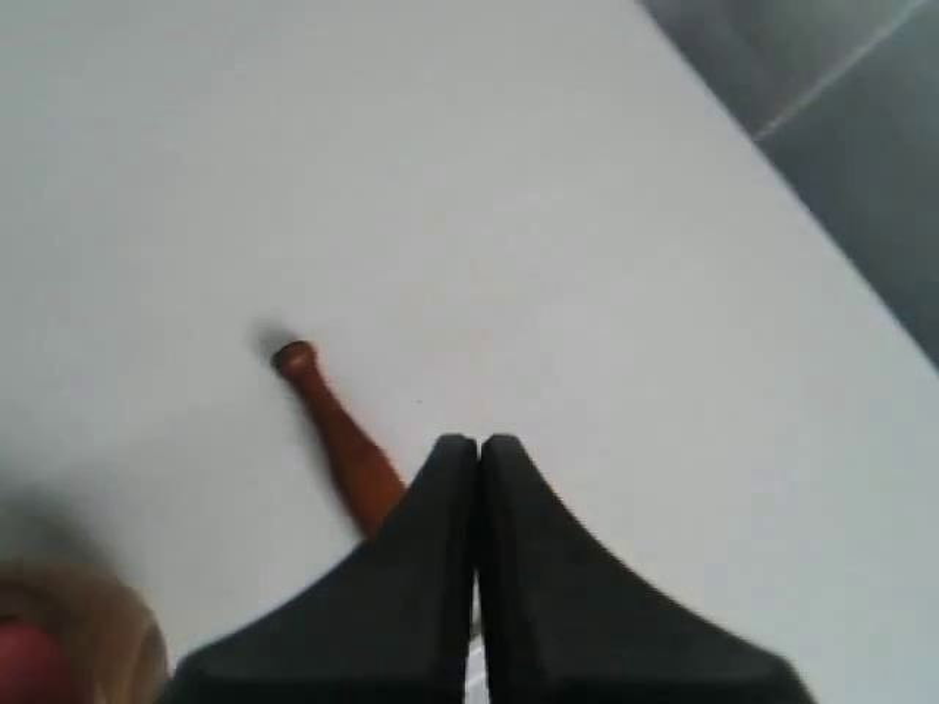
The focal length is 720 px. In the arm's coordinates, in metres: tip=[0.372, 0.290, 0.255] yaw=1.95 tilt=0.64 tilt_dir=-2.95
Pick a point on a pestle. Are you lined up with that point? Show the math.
Pestle: at (335, 431)
Going straight down, the gripper lands at: (388, 523)
Gap right in the picture ≈ -0.030 m
Gap up in the picture ≈ 0.045 m
Picture right, in the arm's axes = (cos(yaw), sin(yaw)) = (cos(1.95), sin(1.95)) = (-0.370, 0.929)
Picture up, in the arm's axes = (-sin(yaw), cos(yaw)) = (-0.929, -0.370)
Move = gap right · picture right + gap up · picture up = -0.030 · (-0.370, 0.929) + 0.045 · (-0.929, -0.370) = (-0.031, -0.045) m
Target = tip + move = (0.372, 0.290) + (-0.031, -0.045) = (0.341, 0.245) m
Length of the move = √((-0.031)² + (-0.045)²) = 0.055 m
Lined up (within 0.02 m)? 0.055 ≥ 0.02, so no
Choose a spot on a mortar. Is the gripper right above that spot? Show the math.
Mortar: at (66, 646)
Going straight down, the gripper lands at: (388, 523)
Gap right in the picture ≈ -0.112 m
Gap up in the picture ≈ -0.040 m
Picture right, in the arm's axes = (cos(yaw), sin(yaw)) = (cos(1.95), sin(1.95)) = (-0.370, 0.929)
Picture up, in the arm's axes = (-sin(yaw), cos(yaw)) = (-0.929, -0.370)
Move = gap right · picture right + gap up · picture up = -0.112 · (-0.370, 0.929) + (-0.040) · (-0.929, -0.370) = (0.079, -0.089) m
Target = tip + move = (0.372, 0.290) + (0.079, -0.089) = (0.451, 0.201) m
Length of the move = √(0.079² + (-0.089)²) = 0.119 m
Lined up (within 0.02 m)? 0.119 ≥ 0.02, so no
